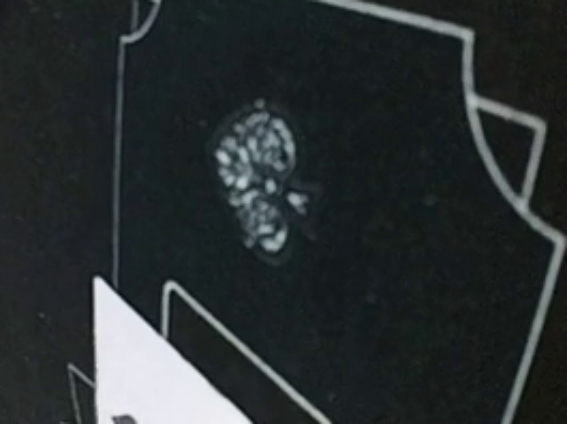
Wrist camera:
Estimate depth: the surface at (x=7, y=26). ~0.176 metres.
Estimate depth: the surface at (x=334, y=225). ~0.080 metres.
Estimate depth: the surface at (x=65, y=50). ~0.141 metres.
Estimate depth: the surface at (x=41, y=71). ~0.156 metres.
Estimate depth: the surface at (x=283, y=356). ~0.093 metres.
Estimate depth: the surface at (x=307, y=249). ~0.085 metres.
